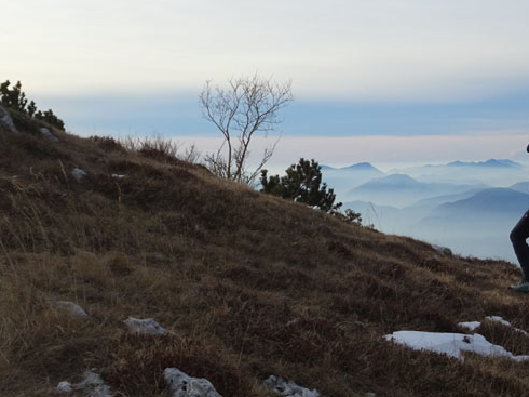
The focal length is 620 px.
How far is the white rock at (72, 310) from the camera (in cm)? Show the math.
Opposite edges: (57, 300), (88, 316)
Physical span ≈ 29.7 cm
Span in the image = √((88 - 57)² + (316 - 300)²) = 35 px
Distance from the camera = focal length · physical span / span in the image = 620 · 29.7 / 35 = 526.1 cm
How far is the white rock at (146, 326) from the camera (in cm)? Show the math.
Opposite edges: (126, 325), (166, 328)
Physical span ≈ 35.1 cm
Span in the image = √((166 - 126)² + (328 - 325)²) = 40 px
Distance from the camera = focal length · physical span / span in the image = 620 · 35.1 / 40 = 544.0 cm
